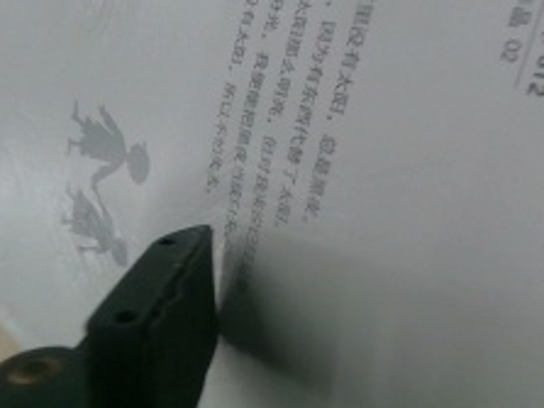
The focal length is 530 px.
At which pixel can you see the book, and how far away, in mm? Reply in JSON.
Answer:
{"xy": [384, 218], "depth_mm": 78}

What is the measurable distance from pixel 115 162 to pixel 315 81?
56 mm

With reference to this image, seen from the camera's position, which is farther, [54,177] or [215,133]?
[54,177]

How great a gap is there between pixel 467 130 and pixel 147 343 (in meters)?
0.051

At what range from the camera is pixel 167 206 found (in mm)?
107

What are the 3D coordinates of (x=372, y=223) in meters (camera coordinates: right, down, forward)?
(0.015, 0.003, 0.079)

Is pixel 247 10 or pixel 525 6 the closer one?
pixel 525 6

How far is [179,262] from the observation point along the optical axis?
0.083 m

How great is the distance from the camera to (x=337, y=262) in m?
0.082

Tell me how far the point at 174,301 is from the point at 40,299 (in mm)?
101

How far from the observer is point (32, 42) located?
0.532ft

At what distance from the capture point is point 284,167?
9.0 cm

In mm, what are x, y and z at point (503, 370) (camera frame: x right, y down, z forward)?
(30, 22, 66)

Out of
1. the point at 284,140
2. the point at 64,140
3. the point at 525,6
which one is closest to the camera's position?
the point at 525,6

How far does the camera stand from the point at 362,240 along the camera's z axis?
0.262 ft

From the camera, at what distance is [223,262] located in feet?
0.318

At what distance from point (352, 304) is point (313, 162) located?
24 mm

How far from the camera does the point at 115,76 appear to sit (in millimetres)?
127
